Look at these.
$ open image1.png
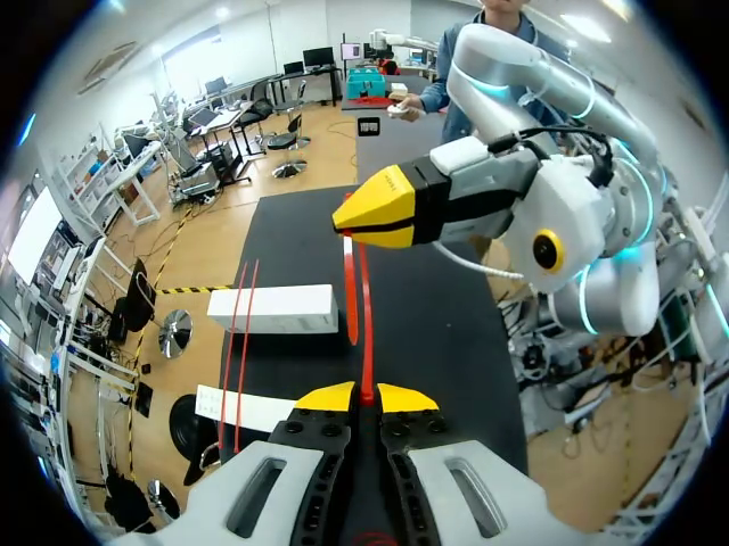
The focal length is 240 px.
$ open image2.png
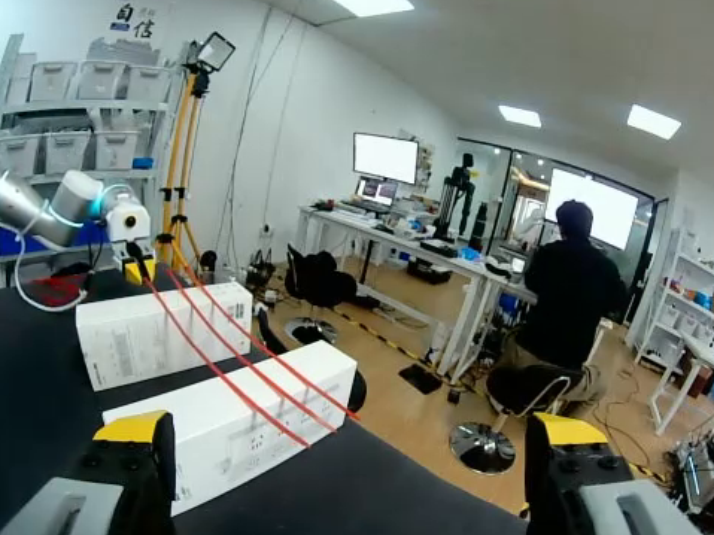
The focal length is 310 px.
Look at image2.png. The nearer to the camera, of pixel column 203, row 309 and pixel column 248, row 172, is pixel column 203, row 309.
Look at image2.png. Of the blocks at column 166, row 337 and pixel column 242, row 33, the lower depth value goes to the blocks at column 166, row 337.
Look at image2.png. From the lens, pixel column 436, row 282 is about 3932 millimeters away.
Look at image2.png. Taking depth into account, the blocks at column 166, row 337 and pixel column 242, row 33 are 2783 millimeters apart.
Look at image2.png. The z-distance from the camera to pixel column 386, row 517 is 257 millimeters.
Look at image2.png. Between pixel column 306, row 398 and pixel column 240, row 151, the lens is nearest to pixel column 306, row 398.
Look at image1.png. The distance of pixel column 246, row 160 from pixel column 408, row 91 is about 2020 millimeters.
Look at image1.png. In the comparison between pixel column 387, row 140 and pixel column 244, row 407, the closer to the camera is pixel column 244, row 407.
